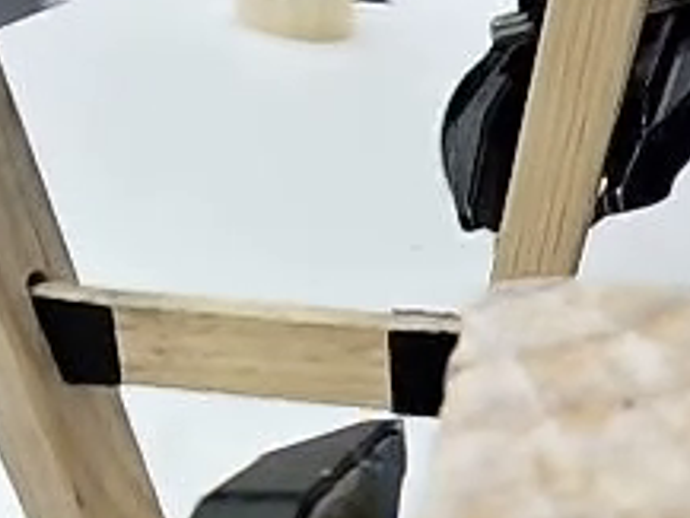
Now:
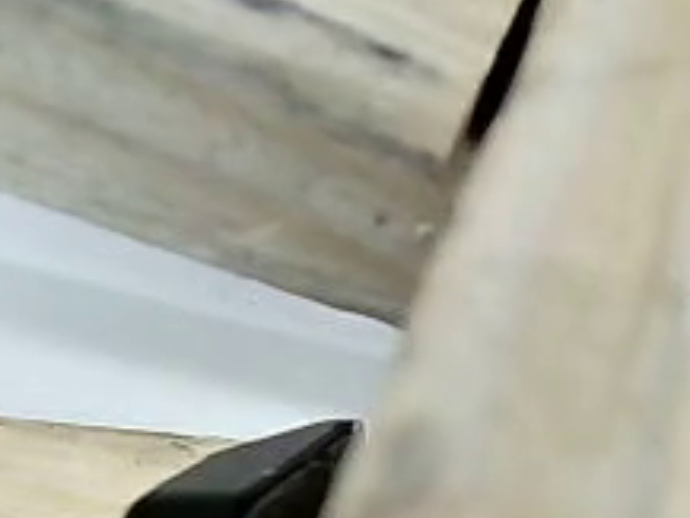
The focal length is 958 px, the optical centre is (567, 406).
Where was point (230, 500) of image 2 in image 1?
on the gripper
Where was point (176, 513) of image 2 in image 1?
on the gripper
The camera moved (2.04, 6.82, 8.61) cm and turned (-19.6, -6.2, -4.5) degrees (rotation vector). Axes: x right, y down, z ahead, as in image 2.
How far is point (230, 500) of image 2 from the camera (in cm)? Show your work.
Match in image 1: it moves with the camera, so can't triangulate
Depth ≈ 6.6 cm
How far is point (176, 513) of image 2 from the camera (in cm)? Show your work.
Match in image 1: it moves with the camera, so can't triangulate
Depth ≈ 6.6 cm
